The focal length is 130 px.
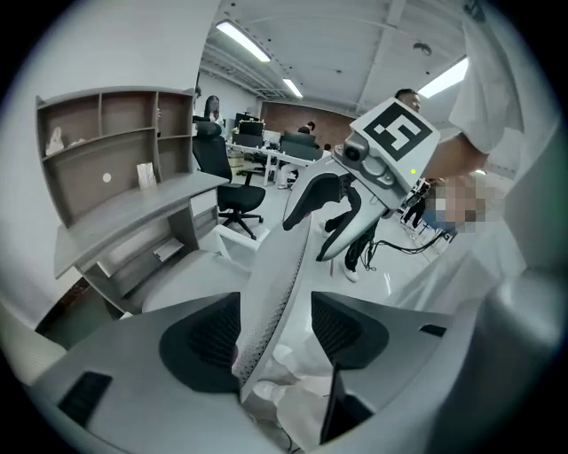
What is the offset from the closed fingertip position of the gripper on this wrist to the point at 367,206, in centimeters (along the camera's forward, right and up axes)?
(1.5, 7.9, 7.4)

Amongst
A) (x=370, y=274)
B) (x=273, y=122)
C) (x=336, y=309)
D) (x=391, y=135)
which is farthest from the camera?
(x=273, y=122)

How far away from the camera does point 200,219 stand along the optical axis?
824 mm

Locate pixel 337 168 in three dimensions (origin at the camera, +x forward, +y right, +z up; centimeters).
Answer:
(14.6, 6.4, 6.9)

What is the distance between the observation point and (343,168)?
0.143 meters

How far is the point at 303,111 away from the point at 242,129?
359.4cm

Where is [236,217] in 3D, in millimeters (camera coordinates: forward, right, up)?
(1513, -549, 97)

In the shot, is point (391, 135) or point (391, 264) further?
point (391, 264)

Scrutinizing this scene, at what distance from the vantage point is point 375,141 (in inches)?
4.12

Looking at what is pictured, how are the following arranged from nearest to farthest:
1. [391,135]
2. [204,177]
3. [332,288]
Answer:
[391,135]
[204,177]
[332,288]

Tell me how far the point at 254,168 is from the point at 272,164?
39.13 inches

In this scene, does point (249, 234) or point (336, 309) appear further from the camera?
point (249, 234)

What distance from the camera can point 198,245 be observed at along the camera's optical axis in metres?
0.841

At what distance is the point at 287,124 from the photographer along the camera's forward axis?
492.7 centimetres

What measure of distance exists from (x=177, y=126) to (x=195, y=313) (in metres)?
1.207

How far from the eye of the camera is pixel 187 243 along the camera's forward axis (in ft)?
2.853

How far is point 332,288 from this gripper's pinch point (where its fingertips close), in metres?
1.228

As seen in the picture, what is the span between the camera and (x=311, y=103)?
4.210 metres

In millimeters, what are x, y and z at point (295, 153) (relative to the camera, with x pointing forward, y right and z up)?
(2429, 242, 1415)

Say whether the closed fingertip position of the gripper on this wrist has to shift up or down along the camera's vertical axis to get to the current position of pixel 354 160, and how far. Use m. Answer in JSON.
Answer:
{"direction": "up", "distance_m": 0.124}

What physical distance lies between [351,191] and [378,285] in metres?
1.598

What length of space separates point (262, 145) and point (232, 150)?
92.2cm

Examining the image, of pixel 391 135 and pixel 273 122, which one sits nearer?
pixel 391 135

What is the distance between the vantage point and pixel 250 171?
4.967ft

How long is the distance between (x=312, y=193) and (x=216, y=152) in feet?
4.879

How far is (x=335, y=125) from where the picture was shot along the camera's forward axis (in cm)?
449.2

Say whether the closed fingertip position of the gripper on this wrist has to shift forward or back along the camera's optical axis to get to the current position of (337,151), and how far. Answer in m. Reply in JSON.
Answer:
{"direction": "forward", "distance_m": 0.030}
